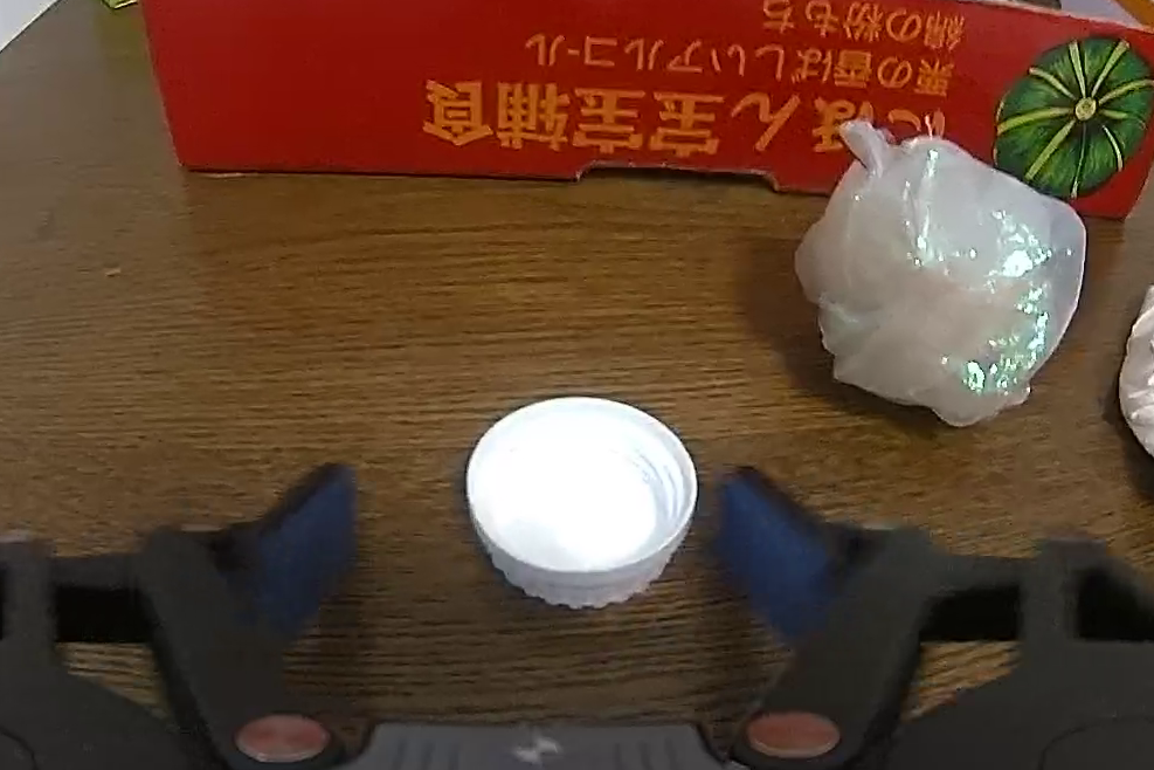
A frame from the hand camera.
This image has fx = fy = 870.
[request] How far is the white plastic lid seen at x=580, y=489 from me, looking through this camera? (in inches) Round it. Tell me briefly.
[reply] 6 inches or so.
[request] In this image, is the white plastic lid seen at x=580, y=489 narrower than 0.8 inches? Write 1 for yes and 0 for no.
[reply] 0
